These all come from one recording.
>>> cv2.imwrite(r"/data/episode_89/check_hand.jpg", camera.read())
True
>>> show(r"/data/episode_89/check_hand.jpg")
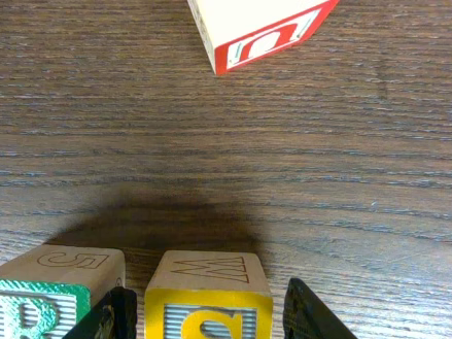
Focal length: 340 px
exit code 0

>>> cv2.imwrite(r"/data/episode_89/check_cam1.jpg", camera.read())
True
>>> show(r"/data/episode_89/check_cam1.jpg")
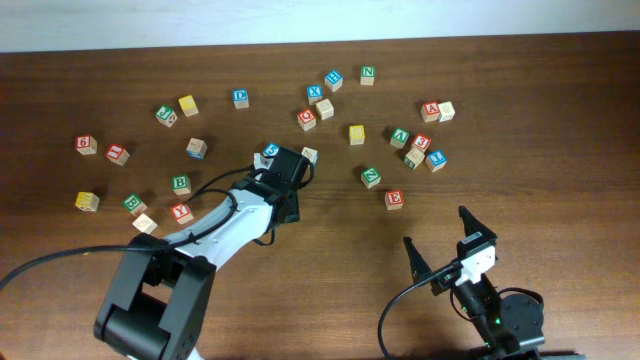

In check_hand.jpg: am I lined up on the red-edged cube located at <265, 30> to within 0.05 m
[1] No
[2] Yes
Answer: [1]
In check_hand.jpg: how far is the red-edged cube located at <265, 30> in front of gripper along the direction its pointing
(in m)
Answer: 0.015 m.
